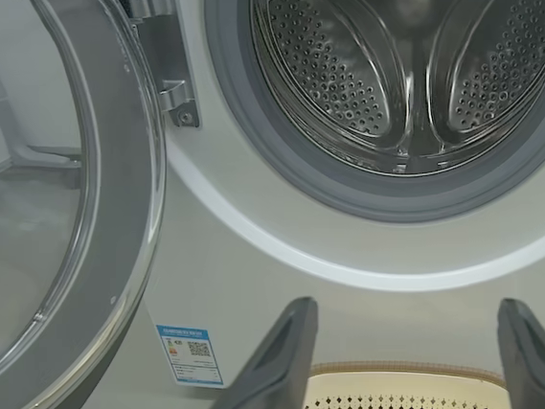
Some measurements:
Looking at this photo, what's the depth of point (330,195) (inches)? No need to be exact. Around 19 inches.
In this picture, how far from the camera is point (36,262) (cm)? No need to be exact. I'd estimate 35 centimeters.
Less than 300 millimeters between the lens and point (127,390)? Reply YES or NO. NO
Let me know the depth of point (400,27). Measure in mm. 424 millimeters from the camera.
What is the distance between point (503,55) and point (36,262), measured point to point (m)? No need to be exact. Approximately 0.39 meters.
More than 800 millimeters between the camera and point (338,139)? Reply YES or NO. NO
